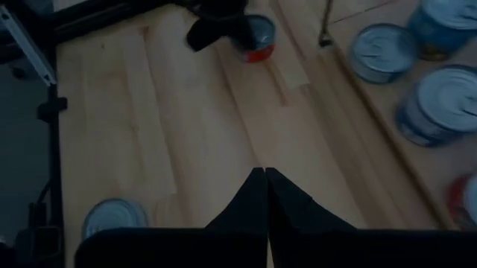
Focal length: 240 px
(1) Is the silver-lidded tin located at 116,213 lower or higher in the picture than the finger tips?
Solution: In the picture, the silver-lidded tin located at 116,213 appears lower than the finger tips.
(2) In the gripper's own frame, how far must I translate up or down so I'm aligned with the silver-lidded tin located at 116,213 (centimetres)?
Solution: Move the gripper 17.9 cm down.
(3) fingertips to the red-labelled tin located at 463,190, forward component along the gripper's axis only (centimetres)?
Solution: Roughly 14.2 cm ahead of the tips.
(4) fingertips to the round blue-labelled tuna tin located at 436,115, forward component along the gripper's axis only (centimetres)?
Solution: Roughly 17.0 cm ahead of the tips.
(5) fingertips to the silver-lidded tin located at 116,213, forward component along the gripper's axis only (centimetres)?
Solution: Roughly 19.9 cm ahead of the tips.
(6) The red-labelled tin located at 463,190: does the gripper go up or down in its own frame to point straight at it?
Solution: Move the gripper down.
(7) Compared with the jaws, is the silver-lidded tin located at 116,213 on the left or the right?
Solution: Should be left.
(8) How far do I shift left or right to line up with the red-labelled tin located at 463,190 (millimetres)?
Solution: From here, 248 mm right.
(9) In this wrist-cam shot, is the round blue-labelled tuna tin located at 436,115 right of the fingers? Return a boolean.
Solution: true
